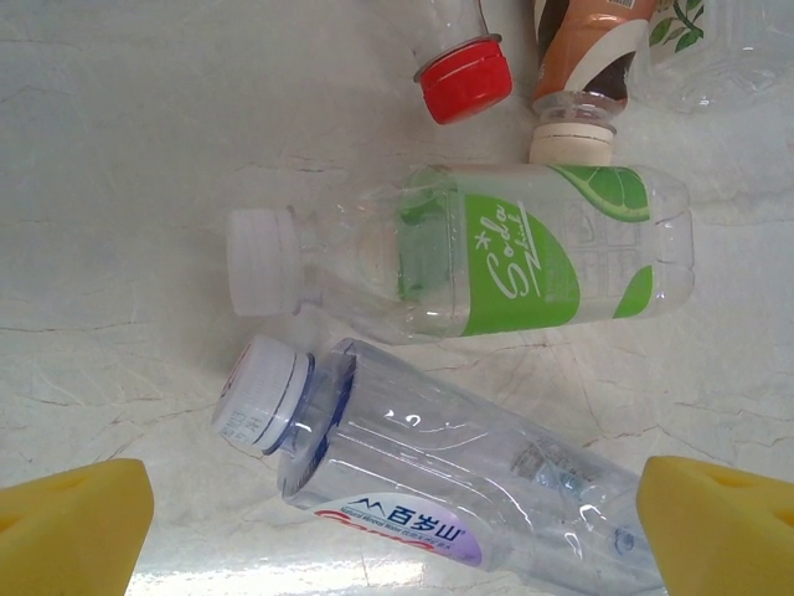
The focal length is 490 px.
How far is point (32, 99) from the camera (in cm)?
15.2
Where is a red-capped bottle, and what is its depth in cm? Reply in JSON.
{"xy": [465, 81], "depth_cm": 16.0}
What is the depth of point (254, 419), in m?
0.14
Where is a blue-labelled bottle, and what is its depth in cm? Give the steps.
Pixel: (422, 486)
Opposite edges: (415, 545), (484, 400)
Apparent size = sqrt((484 - 415)**2 + (545 - 400)**2) = 161 px
Real size ~ 5.0 cm
Distance = focal length * real size / apparent size = 490 * 5.0 / 161 = 15.2 cm
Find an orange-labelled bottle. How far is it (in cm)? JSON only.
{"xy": [589, 51], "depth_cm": 18.4}
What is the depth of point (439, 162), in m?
0.20
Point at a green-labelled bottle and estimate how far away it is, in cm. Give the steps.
Pixel: (521, 255)
Opposite edges: (450, 166), (470, 335)
Apparent size = sqrt((470 - 450)**2 + (335 - 166)**2) = 170 px
Real size ~ 5.1 cm
Distance = focal length * real size / apparent size = 490 * 5.1 / 170 = 14.7 cm
